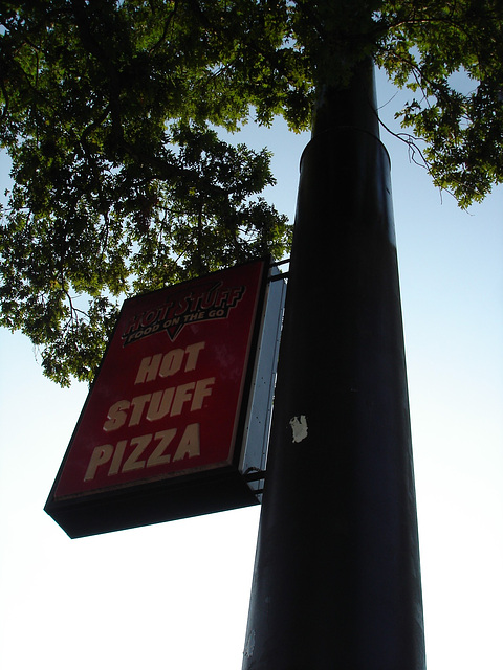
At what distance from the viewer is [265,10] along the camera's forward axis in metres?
7.17

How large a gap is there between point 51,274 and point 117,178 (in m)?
1.93

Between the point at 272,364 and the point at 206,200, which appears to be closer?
the point at 272,364

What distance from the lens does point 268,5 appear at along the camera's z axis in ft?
22.8

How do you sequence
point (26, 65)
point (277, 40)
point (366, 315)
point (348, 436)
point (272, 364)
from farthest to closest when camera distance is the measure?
1. point (26, 65)
2. point (277, 40)
3. point (272, 364)
4. point (366, 315)
5. point (348, 436)

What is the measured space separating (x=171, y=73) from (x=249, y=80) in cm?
111

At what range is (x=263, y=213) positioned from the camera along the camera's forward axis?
28.3ft

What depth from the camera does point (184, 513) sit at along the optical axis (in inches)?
158

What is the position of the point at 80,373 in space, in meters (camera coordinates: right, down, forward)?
(-2.74, 0.61, 9.34)

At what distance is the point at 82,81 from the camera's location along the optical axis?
8453 millimetres

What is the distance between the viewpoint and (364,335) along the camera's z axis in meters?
2.76

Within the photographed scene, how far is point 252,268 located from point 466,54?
502cm

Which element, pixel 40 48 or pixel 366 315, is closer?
pixel 366 315

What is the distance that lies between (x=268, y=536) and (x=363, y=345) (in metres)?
0.96

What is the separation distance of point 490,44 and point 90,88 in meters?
5.43

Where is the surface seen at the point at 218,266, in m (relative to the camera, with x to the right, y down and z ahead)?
(-0.51, -1.07, 9.08)

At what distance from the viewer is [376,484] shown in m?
2.28

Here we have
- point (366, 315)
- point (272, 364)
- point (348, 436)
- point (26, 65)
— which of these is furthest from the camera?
point (26, 65)

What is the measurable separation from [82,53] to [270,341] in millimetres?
6283

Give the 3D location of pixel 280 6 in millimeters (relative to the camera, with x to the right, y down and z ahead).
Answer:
(350, -3992, 7090)

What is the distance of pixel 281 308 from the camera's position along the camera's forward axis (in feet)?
16.5

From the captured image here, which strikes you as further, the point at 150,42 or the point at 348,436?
the point at 150,42

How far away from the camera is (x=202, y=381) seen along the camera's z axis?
4.38 m
